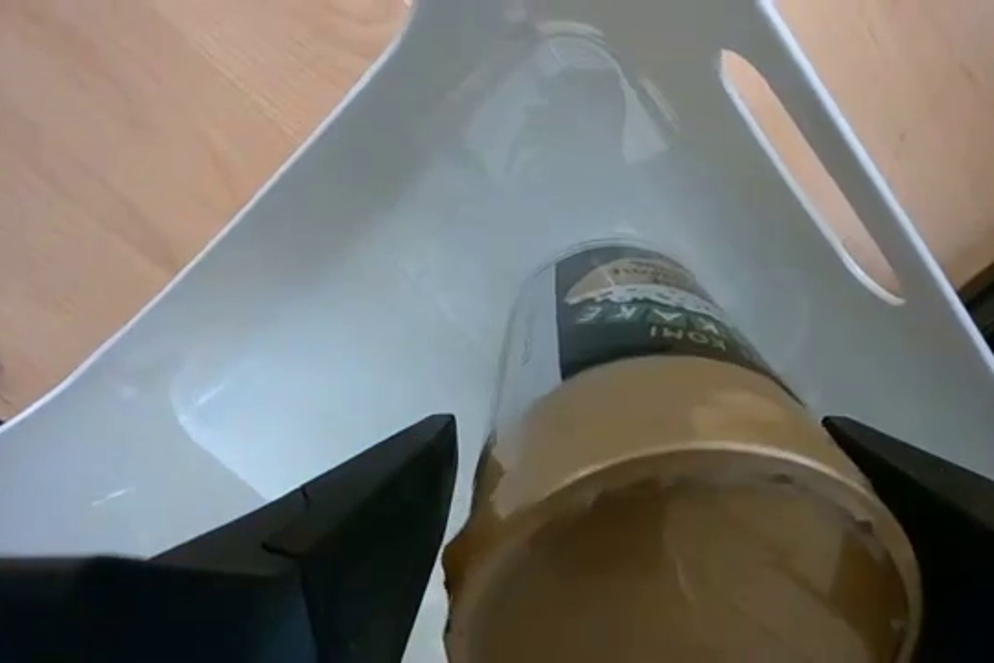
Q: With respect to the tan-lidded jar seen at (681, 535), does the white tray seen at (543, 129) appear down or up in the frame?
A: up
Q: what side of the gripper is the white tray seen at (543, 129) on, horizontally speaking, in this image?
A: left
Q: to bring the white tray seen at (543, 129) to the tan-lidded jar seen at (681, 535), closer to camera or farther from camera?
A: closer
